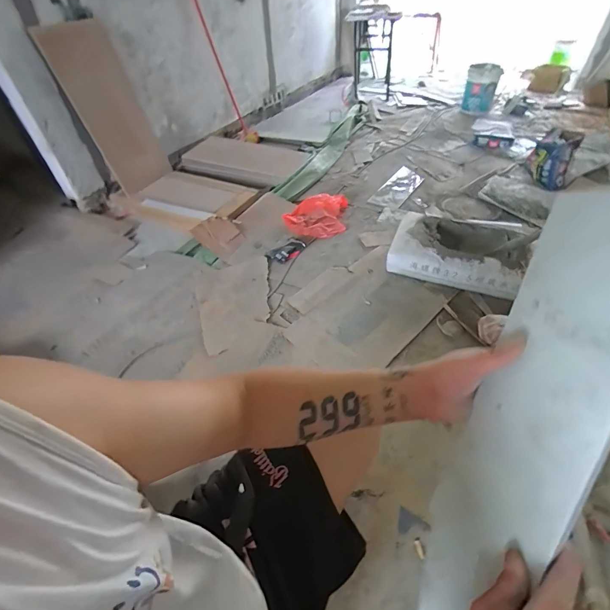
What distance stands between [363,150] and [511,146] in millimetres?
1047

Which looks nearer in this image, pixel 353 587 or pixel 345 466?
pixel 345 466

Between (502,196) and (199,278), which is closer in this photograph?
(199,278)

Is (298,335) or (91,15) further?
(91,15)

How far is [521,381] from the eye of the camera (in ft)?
1.106

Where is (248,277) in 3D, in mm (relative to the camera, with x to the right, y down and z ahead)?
(-259, -132, 1557)

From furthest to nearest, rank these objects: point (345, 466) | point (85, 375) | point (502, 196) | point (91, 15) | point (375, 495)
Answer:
point (502, 196)
point (91, 15)
point (375, 495)
point (345, 466)
point (85, 375)

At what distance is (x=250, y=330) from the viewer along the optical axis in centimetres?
134.8

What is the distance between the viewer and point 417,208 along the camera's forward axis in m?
1.918

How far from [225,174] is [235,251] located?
726mm

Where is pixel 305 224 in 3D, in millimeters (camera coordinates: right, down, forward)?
(3, -444, 1825)

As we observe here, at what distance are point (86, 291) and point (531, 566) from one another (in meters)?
1.832

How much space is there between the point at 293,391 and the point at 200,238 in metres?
1.512

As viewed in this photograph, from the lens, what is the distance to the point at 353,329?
1352 mm

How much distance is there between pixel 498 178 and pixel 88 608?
2470 mm

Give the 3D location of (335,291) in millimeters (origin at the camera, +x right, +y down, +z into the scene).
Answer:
(138, -60, 1469)

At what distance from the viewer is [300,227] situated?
1.815 meters

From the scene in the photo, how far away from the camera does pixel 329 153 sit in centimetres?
243.9

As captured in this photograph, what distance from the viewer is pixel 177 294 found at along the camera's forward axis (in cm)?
153.0

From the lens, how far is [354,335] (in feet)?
4.404

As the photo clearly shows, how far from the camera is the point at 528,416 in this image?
322 mm

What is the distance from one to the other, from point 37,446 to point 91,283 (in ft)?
5.502

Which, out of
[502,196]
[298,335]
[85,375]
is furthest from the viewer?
[502,196]
